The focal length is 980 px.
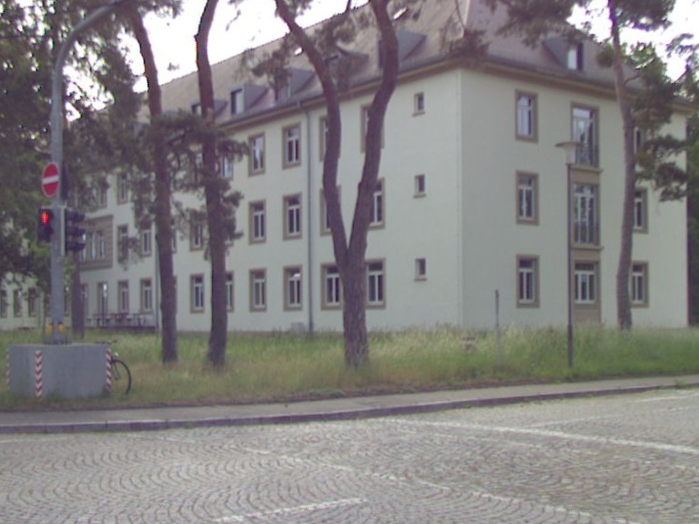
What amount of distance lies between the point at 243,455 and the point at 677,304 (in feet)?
142

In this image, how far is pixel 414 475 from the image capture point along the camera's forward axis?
994 centimetres

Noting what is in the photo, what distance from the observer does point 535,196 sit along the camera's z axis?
43911mm

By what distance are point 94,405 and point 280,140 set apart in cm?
3446

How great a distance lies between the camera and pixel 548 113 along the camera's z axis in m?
44.8

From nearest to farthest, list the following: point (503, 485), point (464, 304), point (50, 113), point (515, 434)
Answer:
point (503, 485)
point (515, 434)
point (50, 113)
point (464, 304)

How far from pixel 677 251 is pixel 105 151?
37.8 meters

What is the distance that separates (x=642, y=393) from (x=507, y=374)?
2.82 m

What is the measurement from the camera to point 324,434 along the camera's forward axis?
14.3 metres

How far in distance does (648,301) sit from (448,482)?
137 ft

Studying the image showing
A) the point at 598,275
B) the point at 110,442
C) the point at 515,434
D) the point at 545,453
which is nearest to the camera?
the point at 545,453

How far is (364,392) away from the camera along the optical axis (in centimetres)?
1931

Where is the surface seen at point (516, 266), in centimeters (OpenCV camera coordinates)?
(705, 24, 4274)

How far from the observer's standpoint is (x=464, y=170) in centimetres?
4084

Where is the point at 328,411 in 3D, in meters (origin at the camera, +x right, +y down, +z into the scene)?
(-0.38, 2.58, 17.26)

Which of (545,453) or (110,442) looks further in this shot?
(110,442)

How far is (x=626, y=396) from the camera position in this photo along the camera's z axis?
69.7ft

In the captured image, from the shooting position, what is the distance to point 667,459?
37.4ft

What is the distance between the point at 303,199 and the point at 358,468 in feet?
126

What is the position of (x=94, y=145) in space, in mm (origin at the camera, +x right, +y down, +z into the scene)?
(-5293, -2363, 19913)

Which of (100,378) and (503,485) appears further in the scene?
(100,378)

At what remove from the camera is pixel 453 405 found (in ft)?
59.9

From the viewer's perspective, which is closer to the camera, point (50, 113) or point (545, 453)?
point (545, 453)
